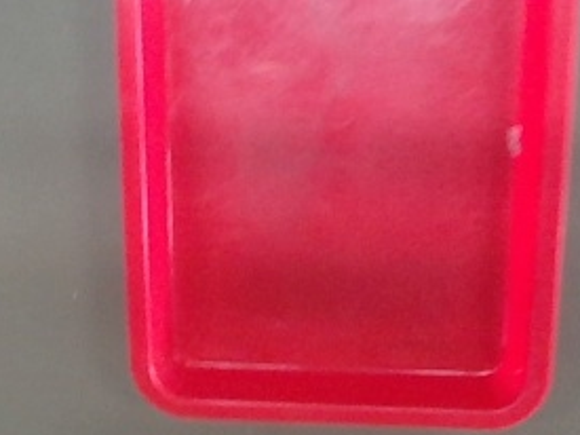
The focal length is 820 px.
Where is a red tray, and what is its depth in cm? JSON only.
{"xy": [349, 49], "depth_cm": 50.3}
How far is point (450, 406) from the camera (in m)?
0.518
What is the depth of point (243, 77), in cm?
51.2
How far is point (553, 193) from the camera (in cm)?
48.9
